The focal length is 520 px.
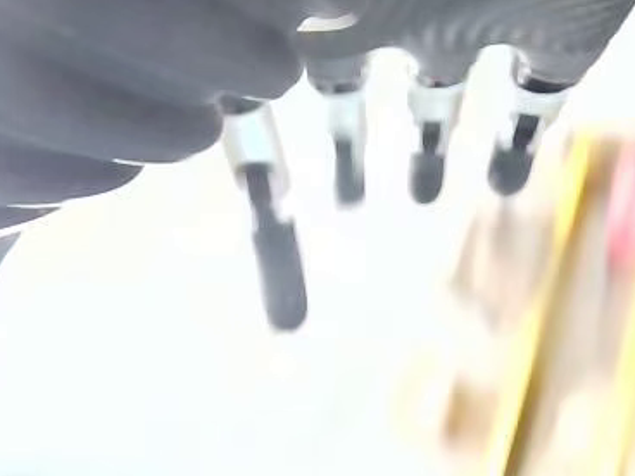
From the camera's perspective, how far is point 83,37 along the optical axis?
10.5 cm

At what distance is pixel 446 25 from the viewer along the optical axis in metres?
0.18

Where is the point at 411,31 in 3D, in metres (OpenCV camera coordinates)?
(0.033, -0.072, 0.186)

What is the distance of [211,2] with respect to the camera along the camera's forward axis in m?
0.11

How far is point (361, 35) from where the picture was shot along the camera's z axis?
18.8cm

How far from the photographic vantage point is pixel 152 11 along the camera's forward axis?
0.11 m

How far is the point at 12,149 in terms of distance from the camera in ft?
0.39

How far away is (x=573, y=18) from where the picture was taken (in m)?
0.17

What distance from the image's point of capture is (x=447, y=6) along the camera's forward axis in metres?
0.17

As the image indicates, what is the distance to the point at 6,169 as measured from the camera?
0.398 feet
